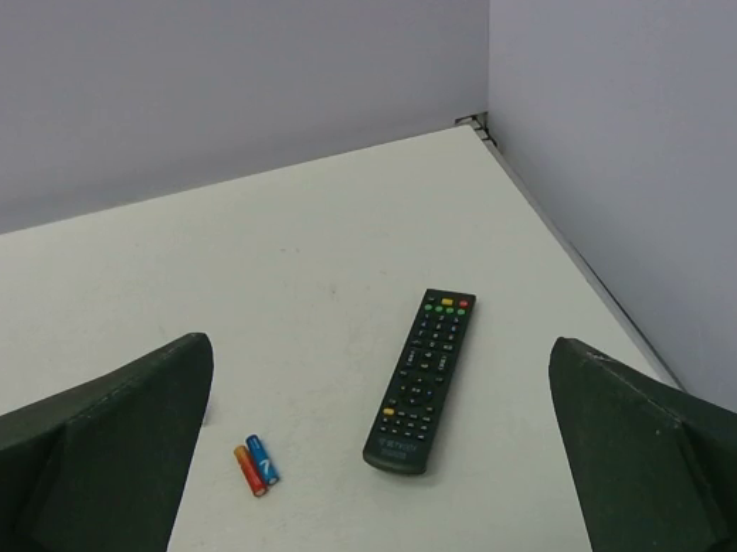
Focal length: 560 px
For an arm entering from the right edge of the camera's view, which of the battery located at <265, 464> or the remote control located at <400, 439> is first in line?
the remote control
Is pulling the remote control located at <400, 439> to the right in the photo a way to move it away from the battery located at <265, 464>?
yes
